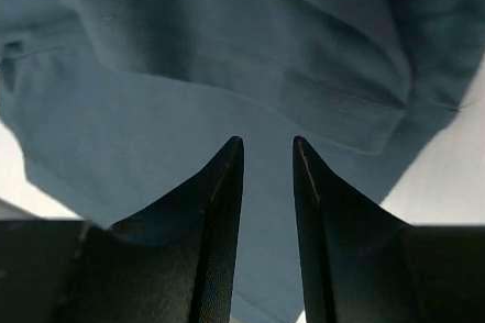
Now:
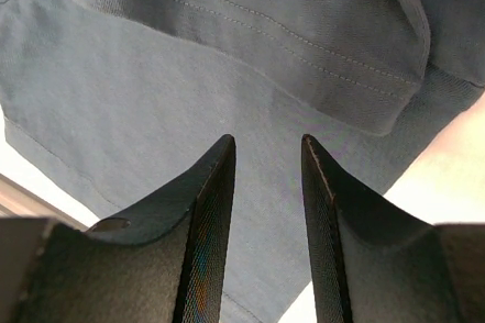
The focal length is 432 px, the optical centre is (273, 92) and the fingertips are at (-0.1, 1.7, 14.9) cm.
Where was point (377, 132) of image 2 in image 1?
[372, 151]
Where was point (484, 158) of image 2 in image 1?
[465, 167]
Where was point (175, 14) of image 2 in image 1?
[188, 64]
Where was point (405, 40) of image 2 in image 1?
[389, 77]
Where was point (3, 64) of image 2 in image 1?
[25, 112]
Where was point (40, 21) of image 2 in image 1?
[58, 72]
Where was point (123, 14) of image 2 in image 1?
[148, 72]
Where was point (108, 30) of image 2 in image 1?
[124, 76]
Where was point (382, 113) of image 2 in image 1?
[375, 135]
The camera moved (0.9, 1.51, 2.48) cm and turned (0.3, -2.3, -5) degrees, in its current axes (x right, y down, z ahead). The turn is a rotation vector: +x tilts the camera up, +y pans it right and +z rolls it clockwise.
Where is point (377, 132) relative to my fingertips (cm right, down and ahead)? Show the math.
In image 1: (372, 151)
Lens distortion: small
With the camera's turn undone = (372, 151) rotated by (-0.3, 2.3, 5) degrees = (385, 163)
Disparity in y = 163 - 132 = 31 px
Pixels from centre = 163 - 92 = 71 px
Depth = (focal length * move down - pixels from centre * move ahead) / disparity = (432 * 1.51 - 71 * 2.48) / 31 = (652.32 - 176.08) / 31 = 476.24 / 31 = 15.4 cm
Right of the camera = (x - centre x) * depth / focal length = (377 - 273) * 15.4 / 432 = 3.7 cm
Down from the camera = (y - centre y) * depth / focal length = (132 - 92) * 15.4 / 432 = 1.4 cm
Offset = (right, down, depth) - fingertips = (3.7, 1.4, 15.4) - (-0.1, 1.7, 14.9) = (3.8, -0.3, 0.5) cm
Between the fingers? maybe
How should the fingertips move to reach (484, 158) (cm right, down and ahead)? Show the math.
In image 1: (465, 167)
Lens distortion: small
With the camera's turn undone = (465, 167) rotated by (-0.3, 2.3, 5) degrees = (479, 188)
Disparity in y = 188 - 158 = 30 px
Pixels from centre = 188 - 92 = 96 px
Depth = (focal length * move down - pixels from centre * move ahead) / disparity = (432 * 1.51 - 96 * 2.48) / 30 = (652.32 - 238.08) / 30 = 414.24 / 30 = 13.8 cm
Right of the camera = (x - centre x) * depth / focal length = (484 - 273) * 13.8 / 432 = 6.7 cm
Down from the camera = (y - centre y) * depth / focal length = (158 - 92) * 13.8 / 432 = 2.1 cm
Offset = (right, down, depth) - fingertips = (6.7, 2.1, 13.8) - (-0.1, 1.7, 14.9) = (6.8, 0.4, -1.1) cm
Between the fingers? no
